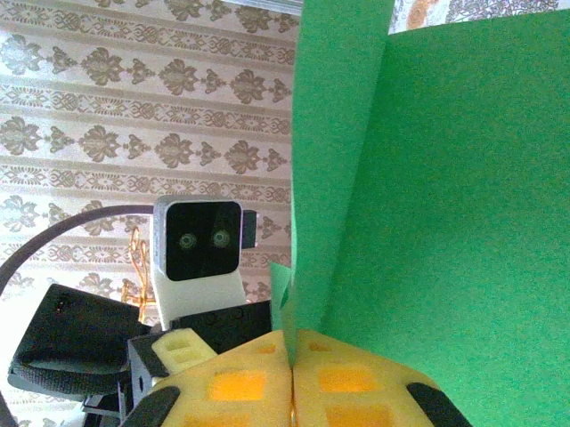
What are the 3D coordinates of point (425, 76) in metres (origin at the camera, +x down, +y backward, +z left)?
(-0.047, -0.118, -0.047)

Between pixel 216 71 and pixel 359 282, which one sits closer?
pixel 359 282

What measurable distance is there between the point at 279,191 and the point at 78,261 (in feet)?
1.355

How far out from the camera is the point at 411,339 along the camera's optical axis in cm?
12.6

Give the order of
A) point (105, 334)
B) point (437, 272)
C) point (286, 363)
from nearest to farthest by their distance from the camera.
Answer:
point (286, 363), point (437, 272), point (105, 334)

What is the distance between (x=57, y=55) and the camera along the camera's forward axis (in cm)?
62.9

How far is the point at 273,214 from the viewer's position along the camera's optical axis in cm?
73.8

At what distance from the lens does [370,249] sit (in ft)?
0.429

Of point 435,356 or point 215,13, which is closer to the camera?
point 435,356

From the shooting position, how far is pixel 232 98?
69.9 centimetres

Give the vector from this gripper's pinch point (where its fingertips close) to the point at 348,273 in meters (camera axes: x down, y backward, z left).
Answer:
(-0.012, -0.040, -0.022)

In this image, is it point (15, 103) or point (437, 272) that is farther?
point (15, 103)

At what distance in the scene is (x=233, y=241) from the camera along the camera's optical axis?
0.194 metres

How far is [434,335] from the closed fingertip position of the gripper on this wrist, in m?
0.060

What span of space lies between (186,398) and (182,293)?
5.21 inches

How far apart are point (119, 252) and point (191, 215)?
0.576 metres

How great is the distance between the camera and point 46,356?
0.638 ft

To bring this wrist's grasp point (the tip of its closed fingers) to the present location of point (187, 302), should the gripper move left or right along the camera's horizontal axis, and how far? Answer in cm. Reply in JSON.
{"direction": "left", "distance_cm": 5.5}

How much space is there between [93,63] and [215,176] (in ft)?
1.003

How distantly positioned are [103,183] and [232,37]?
381 mm

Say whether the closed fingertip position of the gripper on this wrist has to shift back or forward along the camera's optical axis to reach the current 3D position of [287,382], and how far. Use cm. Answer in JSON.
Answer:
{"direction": "back", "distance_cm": 3.0}

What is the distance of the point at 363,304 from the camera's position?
13.2 centimetres

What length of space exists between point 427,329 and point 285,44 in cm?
70.1

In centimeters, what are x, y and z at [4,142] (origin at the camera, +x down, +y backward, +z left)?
(-12.8, -62.3, 51.2)

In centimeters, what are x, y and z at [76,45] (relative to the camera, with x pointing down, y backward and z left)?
(-30.9, -63.4, 39.0)

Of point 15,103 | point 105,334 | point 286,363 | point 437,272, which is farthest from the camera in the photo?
point 15,103

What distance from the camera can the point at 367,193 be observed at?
0.427 feet
